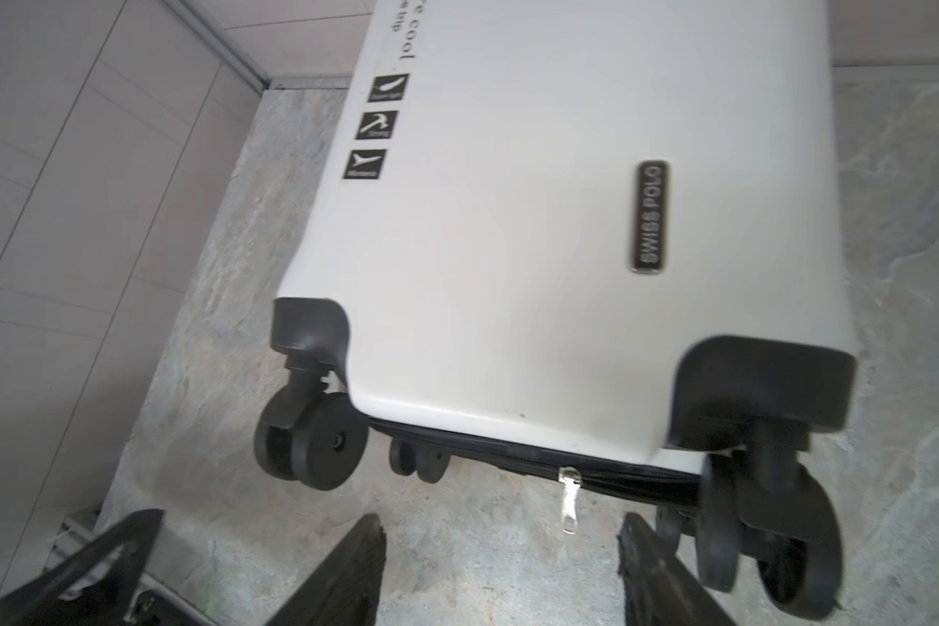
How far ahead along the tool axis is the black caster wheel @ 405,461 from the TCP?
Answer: 20.6 centimeters.
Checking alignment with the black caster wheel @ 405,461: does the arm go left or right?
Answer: Left.
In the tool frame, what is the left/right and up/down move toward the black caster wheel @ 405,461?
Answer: Left by 8.3 centimeters; down by 18.6 centimeters.
